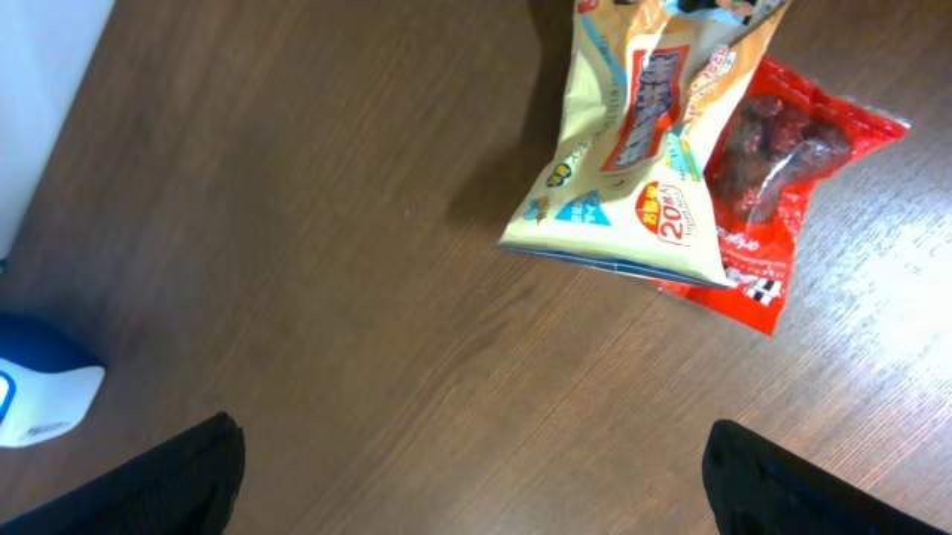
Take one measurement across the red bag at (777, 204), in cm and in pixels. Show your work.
Real span: about 14.4 cm
Edges: (724, 312), (831, 98)
Span in the image = sqrt((831 - 724)^2 + (312 - 98)^2) = 239 px
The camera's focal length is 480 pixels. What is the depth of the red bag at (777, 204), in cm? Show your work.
Depth = focal length * real span / span in the image = 480 * 14.4 / 239 = 28.9 cm
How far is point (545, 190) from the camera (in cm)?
31.2
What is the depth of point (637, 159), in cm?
27.9
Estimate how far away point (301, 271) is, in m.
0.411
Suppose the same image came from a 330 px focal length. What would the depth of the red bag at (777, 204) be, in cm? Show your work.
Depth = focal length * real span / span in the image = 330 * 14.4 / 239 = 19.9 cm
